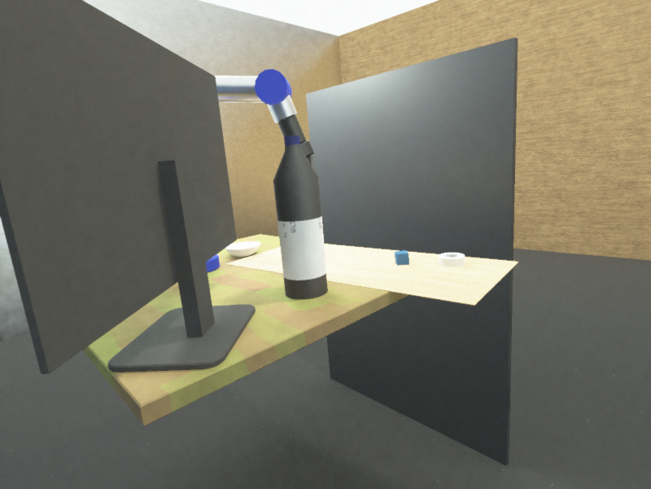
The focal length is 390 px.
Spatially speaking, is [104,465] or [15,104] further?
[104,465]

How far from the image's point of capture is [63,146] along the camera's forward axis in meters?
0.381

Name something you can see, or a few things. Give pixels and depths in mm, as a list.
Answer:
- bottle [299, 224]: 738 mm
- cube [401, 257]: 939 mm
- monitor [111, 187]: 452 mm
- bowl [243, 251]: 1143 mm

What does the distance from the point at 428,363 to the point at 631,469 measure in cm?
68.1

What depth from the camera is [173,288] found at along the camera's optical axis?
0.911 m

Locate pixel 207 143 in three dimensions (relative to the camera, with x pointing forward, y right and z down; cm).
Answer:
(75.5, -22.7, -19.3)

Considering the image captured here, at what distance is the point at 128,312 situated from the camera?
0.470 m

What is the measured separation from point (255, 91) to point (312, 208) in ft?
1.147

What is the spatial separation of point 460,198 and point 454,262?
0.398m

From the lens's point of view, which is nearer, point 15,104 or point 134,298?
point 15,104

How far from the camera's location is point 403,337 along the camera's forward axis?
4.958 feet

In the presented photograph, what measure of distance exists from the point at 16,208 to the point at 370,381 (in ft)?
5.153

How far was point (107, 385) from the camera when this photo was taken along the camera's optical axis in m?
2.002

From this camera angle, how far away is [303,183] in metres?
0.726

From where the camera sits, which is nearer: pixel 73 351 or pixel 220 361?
pixel 73 351

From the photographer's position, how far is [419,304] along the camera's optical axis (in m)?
1.423

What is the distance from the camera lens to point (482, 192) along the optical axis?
116.9cm

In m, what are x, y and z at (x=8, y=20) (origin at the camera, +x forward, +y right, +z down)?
(0.328, -0.264, -0.186)
